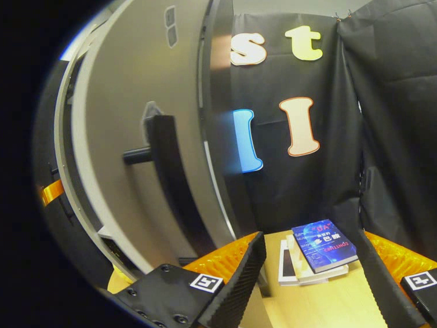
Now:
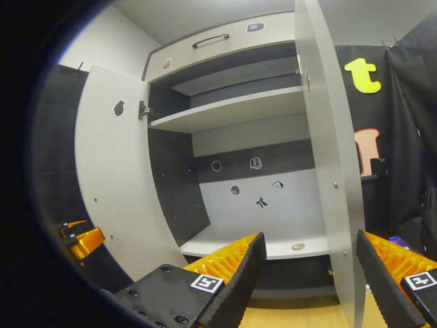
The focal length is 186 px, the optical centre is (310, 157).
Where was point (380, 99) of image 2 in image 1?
[320, 68]
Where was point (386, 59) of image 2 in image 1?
[335, 30]
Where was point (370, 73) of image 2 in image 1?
[313, 41]
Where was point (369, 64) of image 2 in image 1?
[313, 32]
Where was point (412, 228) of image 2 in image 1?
[349, 209]
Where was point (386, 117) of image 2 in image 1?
[325, 87]
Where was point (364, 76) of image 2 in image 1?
[306, 44]
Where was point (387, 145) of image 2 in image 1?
[322, 117]
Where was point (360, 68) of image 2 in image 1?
[302, 35]
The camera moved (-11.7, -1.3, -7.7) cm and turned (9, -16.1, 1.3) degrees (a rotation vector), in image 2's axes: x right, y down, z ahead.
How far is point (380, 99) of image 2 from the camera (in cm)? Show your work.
Same point in image 1: (320, 68)
Lens distortion: too large to triangulate
Depth by eye ~ 98.1 cm
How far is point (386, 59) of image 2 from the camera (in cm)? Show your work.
Same point in image 1: (335, 30)
Lens distortion: too large to triangulate
Depth by eye ~ 101.0 cm
